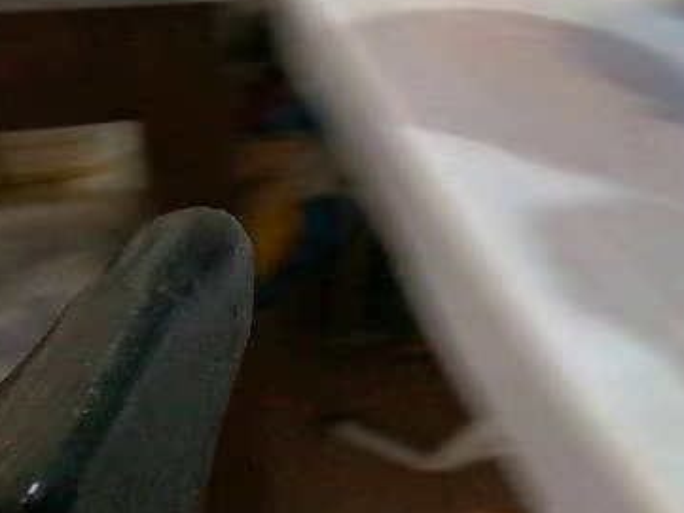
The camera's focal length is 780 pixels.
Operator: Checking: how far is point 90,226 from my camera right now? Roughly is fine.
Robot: 0.94 m.
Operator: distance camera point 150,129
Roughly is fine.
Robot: 0.45 m.
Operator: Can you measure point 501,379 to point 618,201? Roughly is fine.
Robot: 0.07 m.
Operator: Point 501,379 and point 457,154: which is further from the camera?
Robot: Point 457,154.
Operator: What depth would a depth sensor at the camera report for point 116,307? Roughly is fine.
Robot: 0.07 m.
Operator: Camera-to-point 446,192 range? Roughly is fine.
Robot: 0.24 m.
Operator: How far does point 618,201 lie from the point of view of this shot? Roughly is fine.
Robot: 0.22 m.
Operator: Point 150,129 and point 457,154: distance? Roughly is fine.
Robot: 0.25 m.
